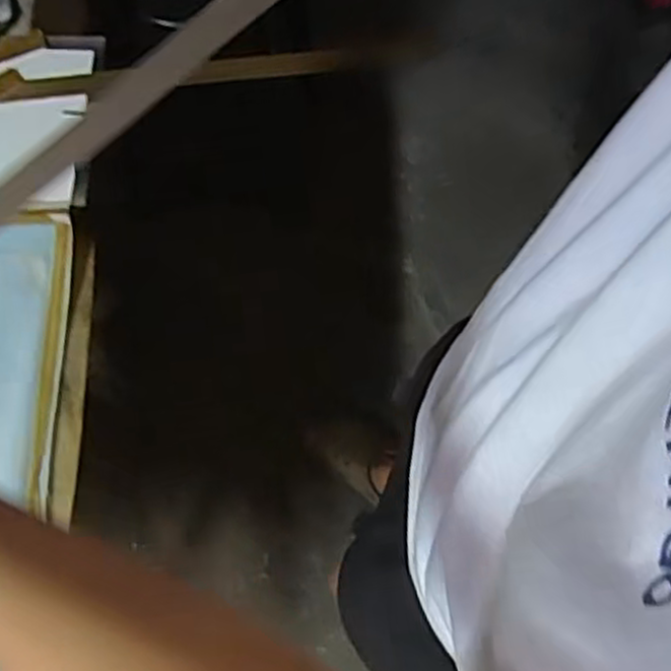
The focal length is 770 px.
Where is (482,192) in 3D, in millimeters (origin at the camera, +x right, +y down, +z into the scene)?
(302, -301, 1655)

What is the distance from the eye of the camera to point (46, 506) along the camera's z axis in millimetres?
690

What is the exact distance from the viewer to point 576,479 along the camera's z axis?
1.133 feet

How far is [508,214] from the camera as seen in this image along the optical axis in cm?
166.2

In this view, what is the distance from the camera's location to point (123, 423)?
1465 mm

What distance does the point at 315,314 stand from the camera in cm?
158.8

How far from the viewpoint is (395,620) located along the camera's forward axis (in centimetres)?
63.0

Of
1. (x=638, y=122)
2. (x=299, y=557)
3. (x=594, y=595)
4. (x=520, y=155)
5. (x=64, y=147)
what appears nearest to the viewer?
(x=594, y=595)

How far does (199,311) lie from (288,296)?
0.608 feet

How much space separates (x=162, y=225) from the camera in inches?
58.76

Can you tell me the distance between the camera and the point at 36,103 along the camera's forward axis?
783 millimetres

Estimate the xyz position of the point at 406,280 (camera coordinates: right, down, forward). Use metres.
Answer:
(0.141, -0.114, 1.610)

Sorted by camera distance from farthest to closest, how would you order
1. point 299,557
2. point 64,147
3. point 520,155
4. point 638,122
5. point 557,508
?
point 520,155, point 299,557, point 64,147, point 638,122, point 557,508

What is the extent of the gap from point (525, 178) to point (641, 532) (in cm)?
146.9

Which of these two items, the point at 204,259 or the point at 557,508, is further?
the point at 204,259

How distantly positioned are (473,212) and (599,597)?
143.5 centimetres

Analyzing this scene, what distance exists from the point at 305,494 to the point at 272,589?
204mm

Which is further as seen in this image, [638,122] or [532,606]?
[638,122]

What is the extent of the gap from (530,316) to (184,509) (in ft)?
3.826

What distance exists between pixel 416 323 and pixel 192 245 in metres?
0.469

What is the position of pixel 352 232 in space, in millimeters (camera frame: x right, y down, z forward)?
(31, -212, 1604)

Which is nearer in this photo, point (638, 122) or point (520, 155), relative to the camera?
point (638, 122)

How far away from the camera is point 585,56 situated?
5.233 feet
